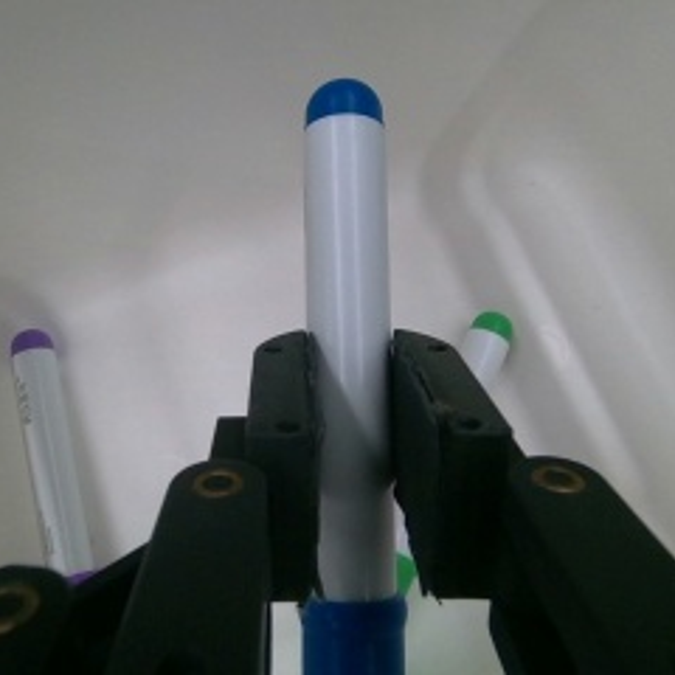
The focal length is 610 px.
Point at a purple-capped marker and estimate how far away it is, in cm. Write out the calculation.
Pixel: (46, 451)
Endpoints: (29, 329), (73, 573)
Apparent size = sqrt((73 - 29)**2 + (573 - 329)**2) = 248 px
True size ~ 8.6 cm
Distance from the camera = focal length * true size / apparent size = 610 * 8.6 / 248 = 21.2 cm
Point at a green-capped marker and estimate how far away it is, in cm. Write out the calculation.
Pixel: (482, 341)
Endpoints: (468, 334), (507, 356)
Apparent size = sqrt((507 - 468)**2 + (356 - 334)**2) = 45 px
True size ~ 1.6 cm
Distance from the camera = focal length * true size / apparent size = 610 * 1.6 / 45 = 21.7 cm
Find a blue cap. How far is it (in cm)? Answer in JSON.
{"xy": [344, 102], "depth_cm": 9.6}
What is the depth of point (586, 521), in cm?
6.1
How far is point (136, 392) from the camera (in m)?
0.225
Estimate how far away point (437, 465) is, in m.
0.072
